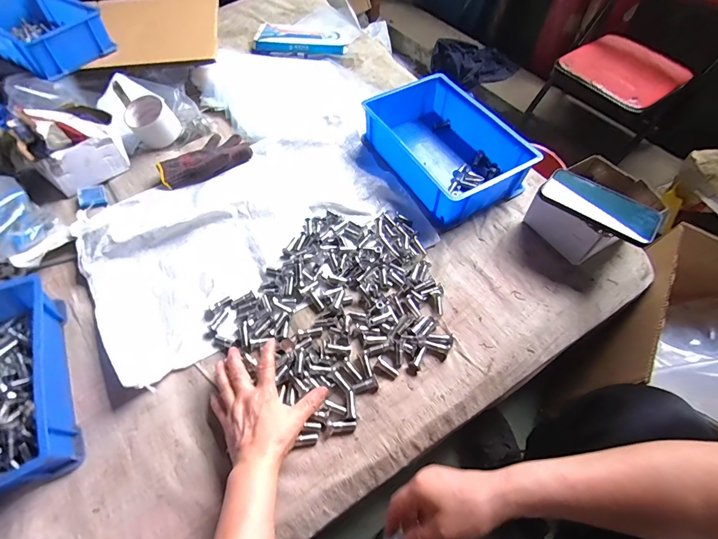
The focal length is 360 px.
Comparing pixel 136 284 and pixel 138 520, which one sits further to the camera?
pixel 136 284

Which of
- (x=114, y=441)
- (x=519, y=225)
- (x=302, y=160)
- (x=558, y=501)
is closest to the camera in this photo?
(x=558, y=501)

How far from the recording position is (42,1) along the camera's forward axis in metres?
0.828

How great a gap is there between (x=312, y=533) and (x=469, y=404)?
0.248m

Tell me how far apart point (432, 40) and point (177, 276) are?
1449 mm

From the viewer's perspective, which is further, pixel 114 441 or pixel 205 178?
pixel 205 178

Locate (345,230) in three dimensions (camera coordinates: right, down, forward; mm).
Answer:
(-23, -67, 624)

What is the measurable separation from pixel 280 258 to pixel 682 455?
0.531 meters

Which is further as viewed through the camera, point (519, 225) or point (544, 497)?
point (519, 225)

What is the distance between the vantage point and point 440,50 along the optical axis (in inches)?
55.24

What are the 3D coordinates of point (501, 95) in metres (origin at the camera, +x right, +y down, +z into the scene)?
(0.500, -0.611, 1.277)

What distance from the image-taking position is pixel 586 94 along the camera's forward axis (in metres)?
1.044

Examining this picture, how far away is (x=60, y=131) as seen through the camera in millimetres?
626

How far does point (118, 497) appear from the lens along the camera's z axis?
1.390 ft

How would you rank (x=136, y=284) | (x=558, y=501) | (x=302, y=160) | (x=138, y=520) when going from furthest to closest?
(x=302, y=160) > (x=136, y=284) > (x=138, y=520) > (x=558, y=501)

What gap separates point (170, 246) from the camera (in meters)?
0.614

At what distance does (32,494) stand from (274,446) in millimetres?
303

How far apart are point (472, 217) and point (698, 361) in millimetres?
448

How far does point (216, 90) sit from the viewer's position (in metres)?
0.828

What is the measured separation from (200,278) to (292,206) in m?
0.203

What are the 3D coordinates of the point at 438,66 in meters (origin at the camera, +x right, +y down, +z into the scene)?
(0.316, -0.807, 1.443)

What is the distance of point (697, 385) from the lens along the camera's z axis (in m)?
0.630

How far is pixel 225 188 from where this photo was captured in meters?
0.670
